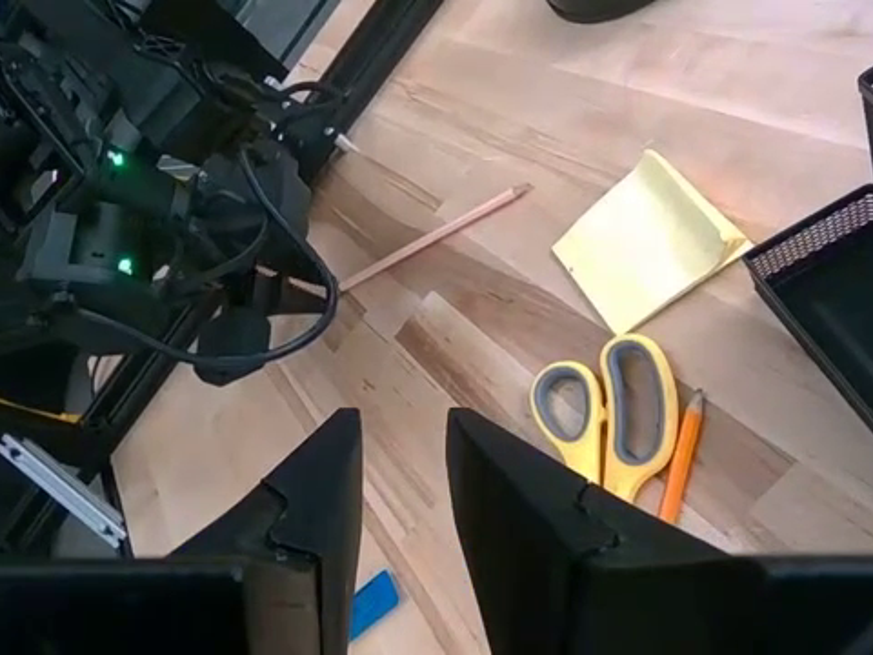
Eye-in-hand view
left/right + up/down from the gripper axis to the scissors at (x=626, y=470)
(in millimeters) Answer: Move the gripper 115 millimeters right and 103 millimeters down.
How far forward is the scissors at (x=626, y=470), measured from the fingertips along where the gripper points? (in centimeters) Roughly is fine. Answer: About 14 centimeters along the axis.
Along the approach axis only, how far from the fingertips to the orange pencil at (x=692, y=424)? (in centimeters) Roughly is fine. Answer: 14 centimeters.
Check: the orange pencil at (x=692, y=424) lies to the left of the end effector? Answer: Nope
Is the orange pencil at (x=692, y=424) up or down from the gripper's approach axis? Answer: It's down in the gripper's frame.
